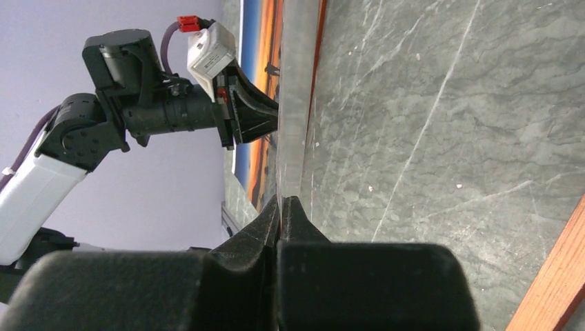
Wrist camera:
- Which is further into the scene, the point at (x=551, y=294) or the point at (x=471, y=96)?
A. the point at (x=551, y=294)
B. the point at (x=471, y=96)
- B
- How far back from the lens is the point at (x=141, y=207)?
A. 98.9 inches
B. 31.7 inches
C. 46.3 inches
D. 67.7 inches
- B
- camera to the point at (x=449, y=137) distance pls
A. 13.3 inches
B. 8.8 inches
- B
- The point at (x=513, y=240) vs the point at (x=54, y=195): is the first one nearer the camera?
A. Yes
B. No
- A
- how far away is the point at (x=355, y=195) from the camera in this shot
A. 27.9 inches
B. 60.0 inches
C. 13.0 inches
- C
